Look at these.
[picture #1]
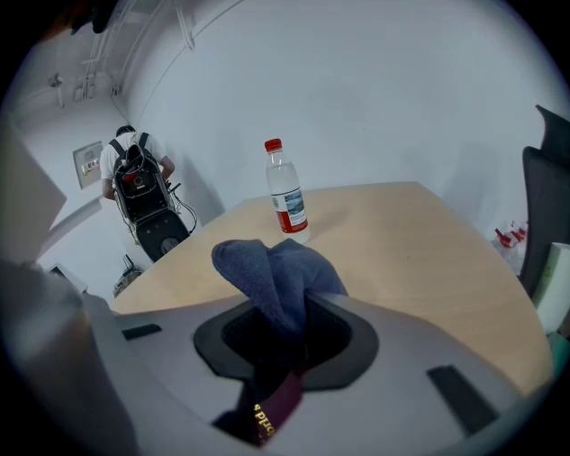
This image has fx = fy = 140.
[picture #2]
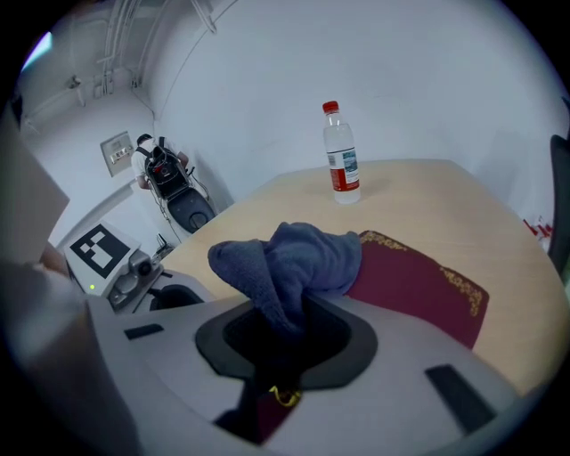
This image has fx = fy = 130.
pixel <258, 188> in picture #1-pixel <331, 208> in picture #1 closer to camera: Pixel <331, 208> in picture #1.
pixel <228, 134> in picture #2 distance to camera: 0.90 m.
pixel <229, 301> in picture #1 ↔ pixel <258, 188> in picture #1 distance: 0.82 m.
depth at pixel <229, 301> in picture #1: 0.08 m.
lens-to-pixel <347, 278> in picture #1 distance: 0.20 m.
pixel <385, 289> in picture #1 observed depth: 0.16 m.
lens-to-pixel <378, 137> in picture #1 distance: 0.47 m.
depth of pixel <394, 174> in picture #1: 0.51 m.
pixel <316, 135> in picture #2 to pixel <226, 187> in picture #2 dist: 1.01 m.
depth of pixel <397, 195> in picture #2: 0.27 m.
